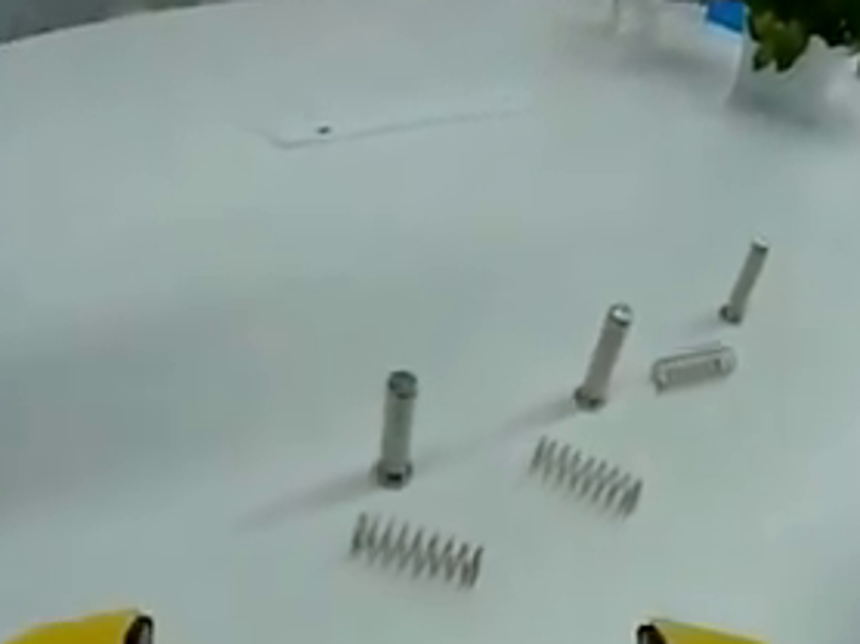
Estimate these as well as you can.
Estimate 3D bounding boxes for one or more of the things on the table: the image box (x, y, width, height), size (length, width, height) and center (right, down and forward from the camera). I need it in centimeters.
- metal bolt: [374, 372, 44, 117], [1.1, 0.7, 5.9], [-1.4, 4.7, 26.2] cm

